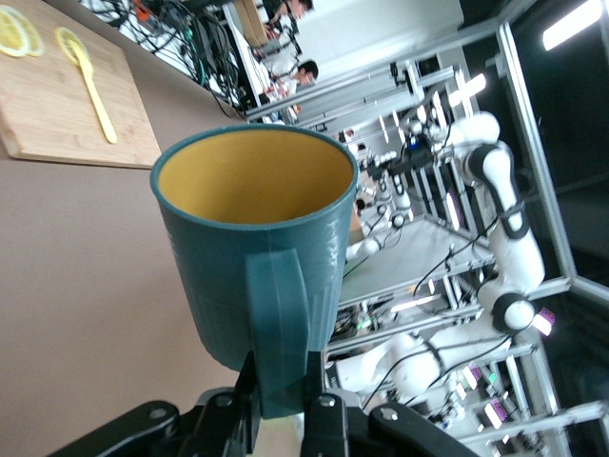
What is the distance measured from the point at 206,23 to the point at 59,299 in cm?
121.6

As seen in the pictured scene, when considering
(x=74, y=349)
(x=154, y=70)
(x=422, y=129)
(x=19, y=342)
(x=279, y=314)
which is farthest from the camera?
(x=422, y=129)

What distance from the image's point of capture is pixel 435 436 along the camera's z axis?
0.099 metres

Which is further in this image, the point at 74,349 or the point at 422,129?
the point at 422,129

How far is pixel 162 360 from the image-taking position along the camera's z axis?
55.4 cm

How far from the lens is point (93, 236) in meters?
0.494

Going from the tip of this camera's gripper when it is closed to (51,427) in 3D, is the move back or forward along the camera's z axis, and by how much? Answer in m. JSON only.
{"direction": "forward", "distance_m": 0.192}

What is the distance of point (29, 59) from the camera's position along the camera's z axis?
0.458 metres

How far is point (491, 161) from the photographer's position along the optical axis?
2.981 ft

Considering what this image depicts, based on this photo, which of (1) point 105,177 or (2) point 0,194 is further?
(1) point 105,177

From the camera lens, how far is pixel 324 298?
0.146m

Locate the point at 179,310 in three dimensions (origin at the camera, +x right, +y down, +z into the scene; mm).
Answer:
(-223, 137, 642)

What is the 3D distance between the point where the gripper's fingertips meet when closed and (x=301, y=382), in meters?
0.037

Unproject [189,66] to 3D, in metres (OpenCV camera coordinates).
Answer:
(-0.363, -0.514, 1.133)

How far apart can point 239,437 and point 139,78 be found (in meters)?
0.831

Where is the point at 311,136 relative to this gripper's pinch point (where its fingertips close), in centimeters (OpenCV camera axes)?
(1.2, -10.6, 0.4)

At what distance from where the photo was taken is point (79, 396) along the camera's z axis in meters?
0.395

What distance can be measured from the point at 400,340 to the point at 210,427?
105.8 centimetres

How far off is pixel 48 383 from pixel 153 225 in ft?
1.071

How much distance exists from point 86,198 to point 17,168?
98 mm

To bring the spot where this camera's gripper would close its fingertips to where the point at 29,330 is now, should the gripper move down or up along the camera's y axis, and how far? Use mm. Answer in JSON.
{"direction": "down", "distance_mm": 36}

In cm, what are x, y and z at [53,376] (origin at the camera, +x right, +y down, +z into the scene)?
(-26.0, 14.7, 37.4)

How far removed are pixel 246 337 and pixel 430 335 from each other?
1.031m

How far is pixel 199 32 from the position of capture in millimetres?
1214

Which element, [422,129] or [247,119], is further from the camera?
[247,119]

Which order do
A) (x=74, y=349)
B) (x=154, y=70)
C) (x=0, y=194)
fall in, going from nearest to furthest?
1. (x=0, y=194)
2. (x=74, y=349)
3. (x=154, y=70)

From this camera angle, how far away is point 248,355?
0.151 m
